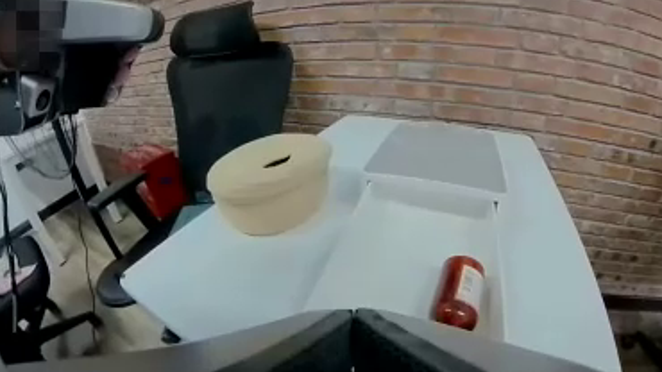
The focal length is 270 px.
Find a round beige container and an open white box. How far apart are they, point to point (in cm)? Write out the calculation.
Round beige container: pixel (265, 177), depth: about 36.1 cm
Open white box: pixel (376, 240), depth: about 35.3 cm
Gap across the image: about 17.3 cm
Depth gap = 36.1 - 35.3 = 0.8 cm
Straight-line distance = sqrt(gap across the image^2 + depth gap^2) = sqrt(17.3^2 + 0.8^2) = 17.3 cm
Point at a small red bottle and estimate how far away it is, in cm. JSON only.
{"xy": [458, 288], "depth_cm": 23.6}
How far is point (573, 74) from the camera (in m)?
0.644
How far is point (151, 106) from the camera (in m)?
1.325
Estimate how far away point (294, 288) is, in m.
0.308
